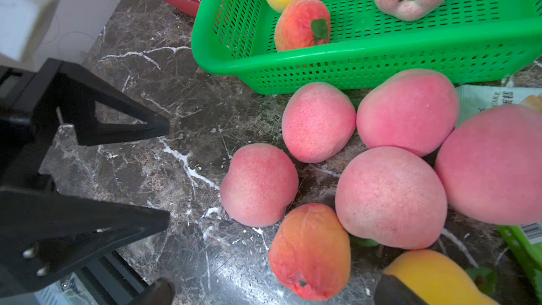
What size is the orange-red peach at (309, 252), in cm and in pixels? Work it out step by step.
Real span ≈ 6.6 cm
Opposite edges: (269, 252), (350, 252)
Span in pixels = 350 − 269 = 81 px
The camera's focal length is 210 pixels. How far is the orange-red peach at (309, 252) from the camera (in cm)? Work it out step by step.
Distance = focal length × real span ÷ span in pixels = 210 × 6.6 ÷ 81 = 17.1 cm
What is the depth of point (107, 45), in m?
0.526
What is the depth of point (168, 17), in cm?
46.8
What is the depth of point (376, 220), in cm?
15.1
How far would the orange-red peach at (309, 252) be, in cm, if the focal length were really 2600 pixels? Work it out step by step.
Distance = focal length × real span ÷ span in pixels = 2600 × 6.6 ÷ 81 = 211.9 cm
